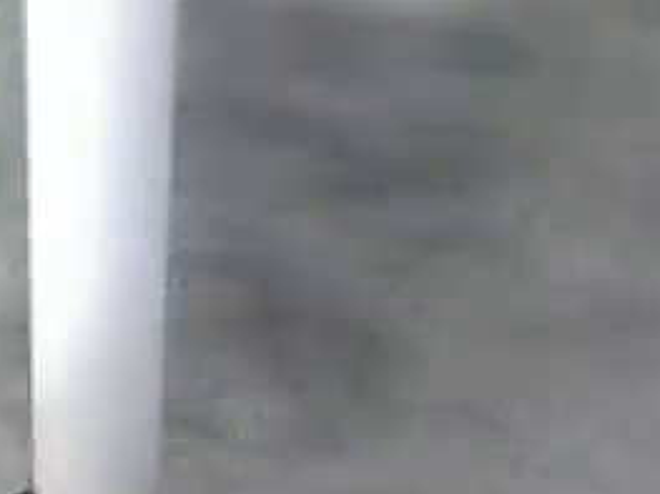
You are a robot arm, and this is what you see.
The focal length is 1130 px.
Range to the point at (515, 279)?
12.7 centimeters
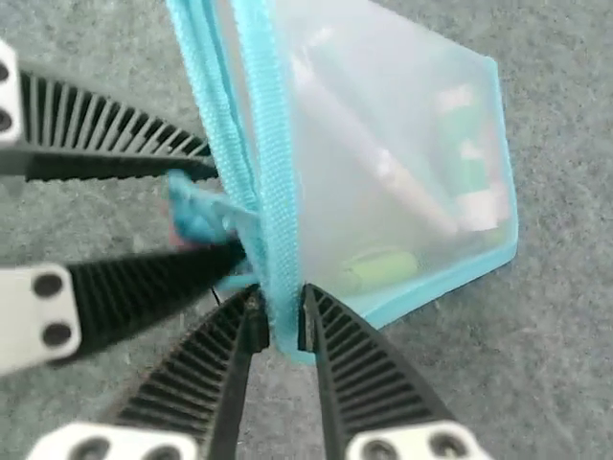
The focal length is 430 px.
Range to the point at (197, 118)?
25.4 centimeters
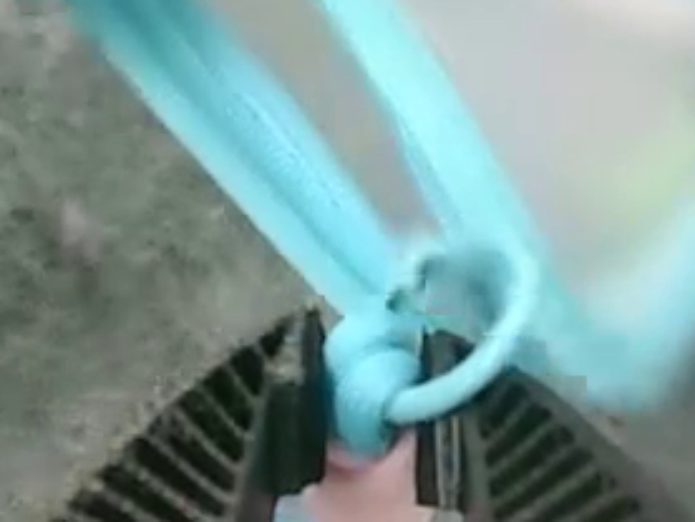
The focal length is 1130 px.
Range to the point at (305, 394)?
12.7 centimeters
